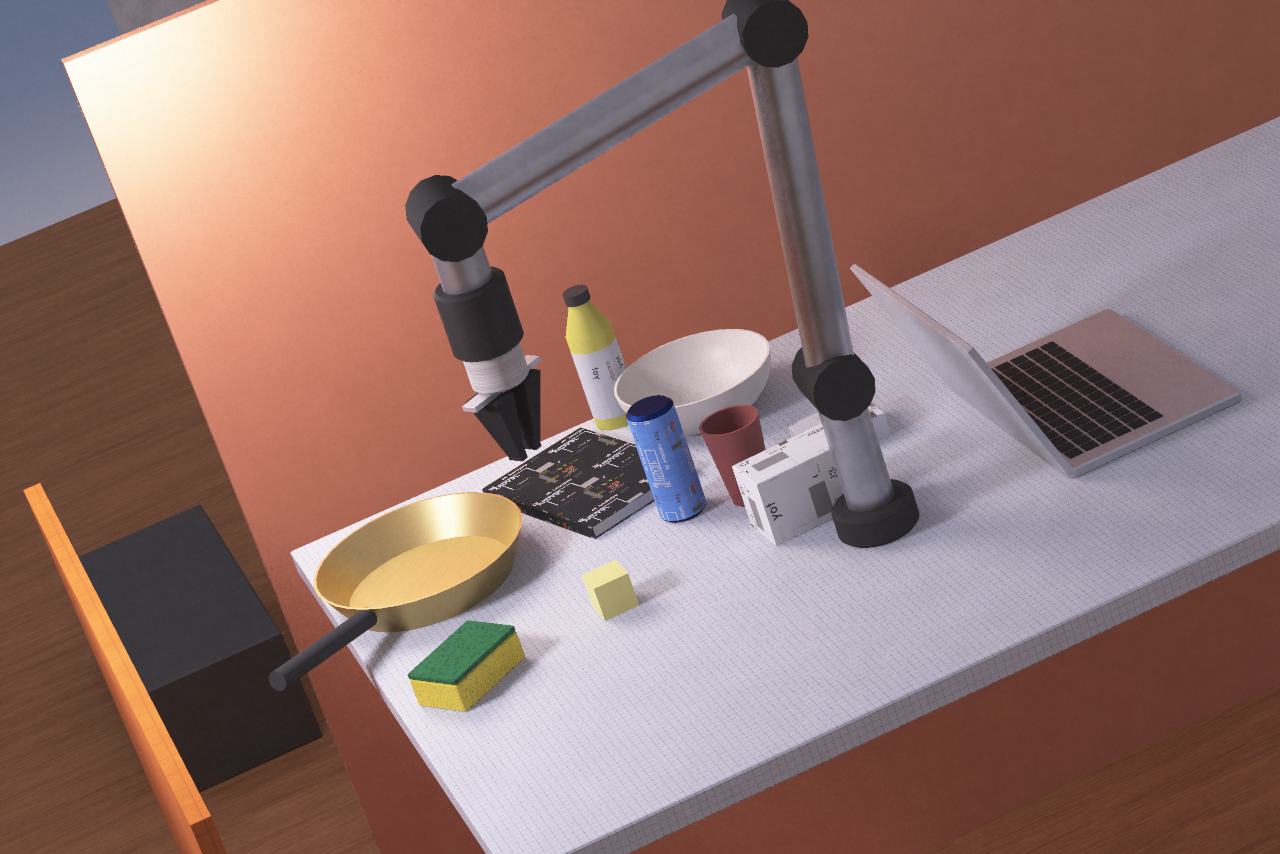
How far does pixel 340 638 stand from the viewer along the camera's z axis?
361.0cm

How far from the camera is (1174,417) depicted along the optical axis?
3.567m

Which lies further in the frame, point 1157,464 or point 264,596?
point 264,596

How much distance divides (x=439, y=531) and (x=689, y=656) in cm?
49.7

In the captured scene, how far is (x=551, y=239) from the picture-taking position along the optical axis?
166.63 inches

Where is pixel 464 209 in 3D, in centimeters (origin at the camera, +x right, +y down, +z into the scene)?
(-16.8, -20.8, 329.0)

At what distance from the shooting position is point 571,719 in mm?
3414

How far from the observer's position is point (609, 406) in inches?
156.15

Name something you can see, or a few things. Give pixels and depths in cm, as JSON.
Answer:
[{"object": "book", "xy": [579, 483], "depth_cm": 384.6}, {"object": "bowl", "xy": [700, 374], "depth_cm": 399.1}]

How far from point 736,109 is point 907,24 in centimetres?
24.5

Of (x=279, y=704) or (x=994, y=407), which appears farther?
(x=279, y=704)

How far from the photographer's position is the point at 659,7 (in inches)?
164.60

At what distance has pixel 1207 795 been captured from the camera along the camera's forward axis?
4.622m

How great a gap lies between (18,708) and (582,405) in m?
1.968

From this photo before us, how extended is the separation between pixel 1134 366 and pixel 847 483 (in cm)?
38.0

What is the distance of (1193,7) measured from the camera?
4.423 metres

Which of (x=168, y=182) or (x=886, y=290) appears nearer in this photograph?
(x=886, y=290)

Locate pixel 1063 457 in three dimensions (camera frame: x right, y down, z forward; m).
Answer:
(0.435, 0.031, 3.526)
